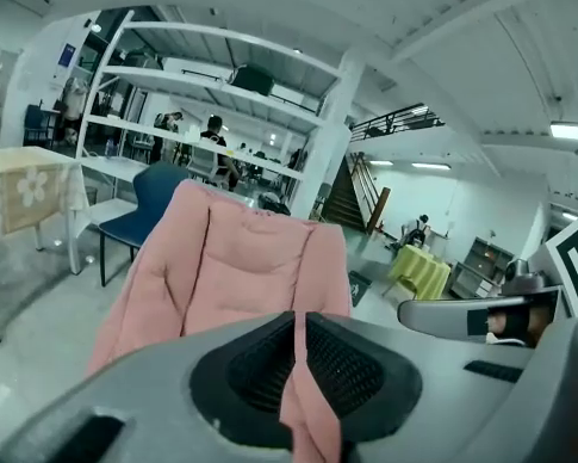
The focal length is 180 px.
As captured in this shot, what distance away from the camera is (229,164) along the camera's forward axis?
2.18 meters

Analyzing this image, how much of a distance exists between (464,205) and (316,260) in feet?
13.90

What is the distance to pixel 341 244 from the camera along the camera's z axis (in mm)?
641

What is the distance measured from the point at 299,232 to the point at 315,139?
1009 millimetres

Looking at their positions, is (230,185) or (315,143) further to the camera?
(230,185)

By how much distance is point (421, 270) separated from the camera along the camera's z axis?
5.199 feet

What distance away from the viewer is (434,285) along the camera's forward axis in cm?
156.7

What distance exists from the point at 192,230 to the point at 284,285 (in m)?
0.35

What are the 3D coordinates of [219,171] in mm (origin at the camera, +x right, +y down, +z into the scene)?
(-922, -789, 2246)

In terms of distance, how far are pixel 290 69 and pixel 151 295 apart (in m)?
1.67

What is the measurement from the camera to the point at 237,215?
0.60m

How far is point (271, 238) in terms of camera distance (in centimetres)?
61.7

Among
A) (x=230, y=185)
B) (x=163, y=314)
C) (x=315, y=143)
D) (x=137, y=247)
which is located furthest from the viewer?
(x=230, y=185)

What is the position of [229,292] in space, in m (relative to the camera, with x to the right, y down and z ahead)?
(-0.194, 0.199, 0.560)

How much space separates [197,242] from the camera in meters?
0.53

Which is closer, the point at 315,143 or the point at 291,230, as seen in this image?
the point at 291,230

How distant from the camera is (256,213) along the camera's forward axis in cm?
63.7

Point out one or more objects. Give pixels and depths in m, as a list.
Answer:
- pink chair [232,269]: 0.592 m
